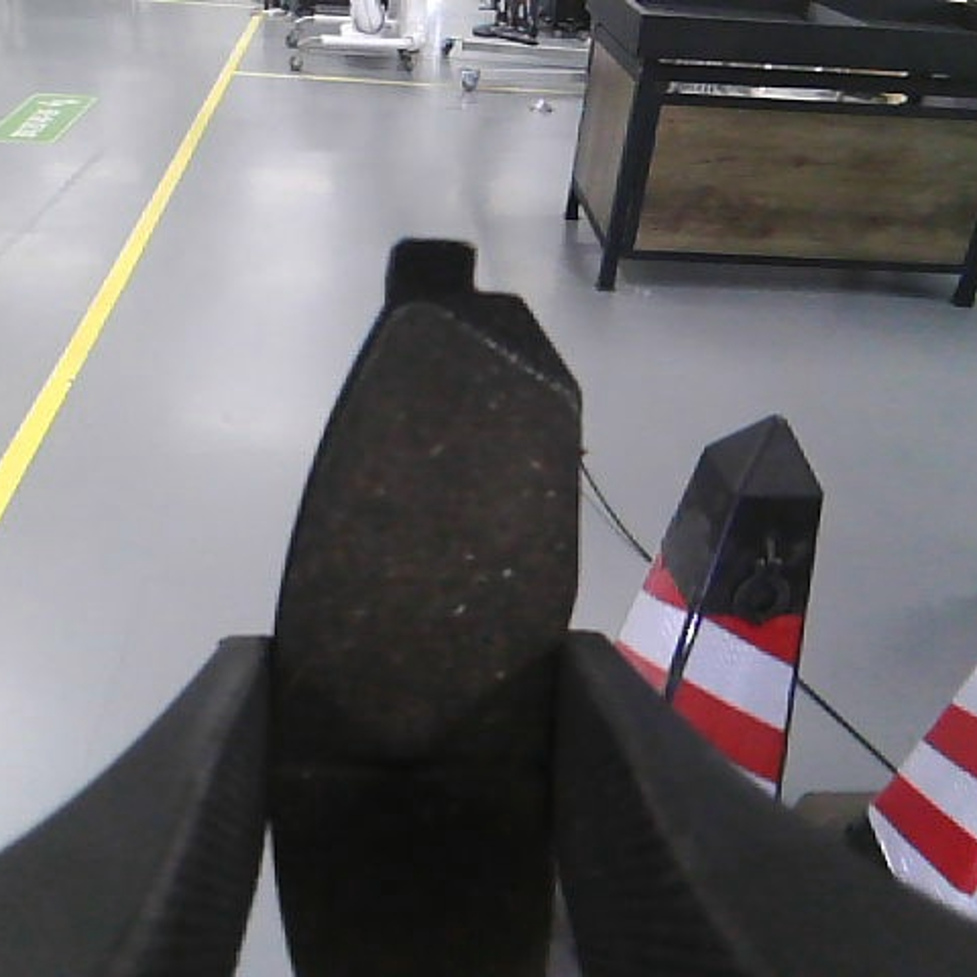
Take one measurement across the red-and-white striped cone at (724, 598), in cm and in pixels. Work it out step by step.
Actual size ≈ 15.7 cm
Opposite edges: (643, 587), (805, 610)
Size in the image = √((805 − 643)² + (610 − 587)²) = 164 px
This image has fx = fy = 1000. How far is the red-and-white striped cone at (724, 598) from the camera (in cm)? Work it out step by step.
Depth = focal length × actual size / size in the image = 1000 × 15.7 / 164 = 95.7 cm
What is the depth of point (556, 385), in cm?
12.8
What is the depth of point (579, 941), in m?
0.104
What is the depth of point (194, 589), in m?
1.658
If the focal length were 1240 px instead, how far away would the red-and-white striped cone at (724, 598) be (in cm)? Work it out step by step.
Depth = focal length × actual size / size in the image = 1240 × 15.7 / 164 = 118.7 cm
